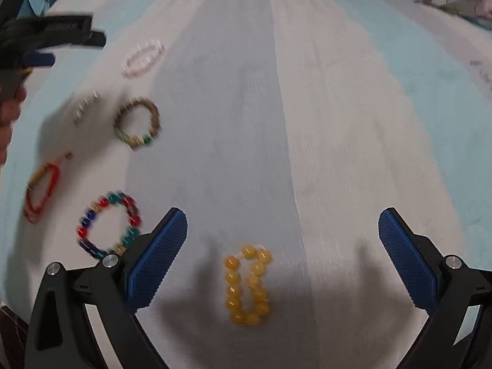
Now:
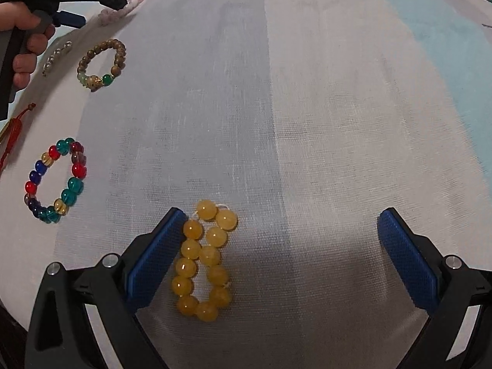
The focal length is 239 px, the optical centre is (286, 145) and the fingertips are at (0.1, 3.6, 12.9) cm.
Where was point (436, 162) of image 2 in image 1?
[417, 205]
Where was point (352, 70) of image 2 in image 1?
[351, 134]
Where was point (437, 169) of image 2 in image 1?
[419, 211]
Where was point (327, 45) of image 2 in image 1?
[330, 110]
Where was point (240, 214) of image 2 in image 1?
[273, 251]
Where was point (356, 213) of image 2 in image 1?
[357, 249]
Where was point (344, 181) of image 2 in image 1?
[347, 226]
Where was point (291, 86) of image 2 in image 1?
[304, 150]
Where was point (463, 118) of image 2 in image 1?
[442, 166]
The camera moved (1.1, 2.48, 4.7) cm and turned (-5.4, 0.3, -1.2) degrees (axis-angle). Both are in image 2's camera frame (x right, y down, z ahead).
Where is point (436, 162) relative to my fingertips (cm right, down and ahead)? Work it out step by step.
In image 1: (417, 205)
Lens distortion: noticeable, but triangulation still works here
Without the rotation = (417, 205) rotated by (5.4, -0.3, 1.2) degrees = (412, 184)
Shift in x = 412 - 436 = -24 px
Pixels from centre = 412 - 286 = 126 px
Depth = (focal length * move right - pixels from centre * move ahead) / shift = (239 * 1.1 - 126 * 4.7) / (-24) = (262.9 - 592.2) / (-24) = -329.3 / (-24) = 13.7 cm
Right of the camera: about 10.1 cm
Down from the camera: about 1.1 cm
From the fingertips = (right, down, depth) - fingertips = (10.1, 1.1, 13.7) - (0.1, 3.6, 12.9) = (10.0, -2.5, 0.8) cm
Would the fingertips close on that exact spot? no
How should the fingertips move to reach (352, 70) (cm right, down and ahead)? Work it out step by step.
In image 1: (351, 134)
Lens distortion: too large to triangulate
Depth by eye: about 16.2 cm
Right of the camera: about 4.8 cm
Down from the camera: about -5.4 cm
From the fingertips = (right, down, depth) - fingertips = (4.8, -5.4, 16.2) - (0.1, 3.6, 12.9) = (4.7, -9.0, 3.3) cm
Would the fingertips close on that exact spot? no
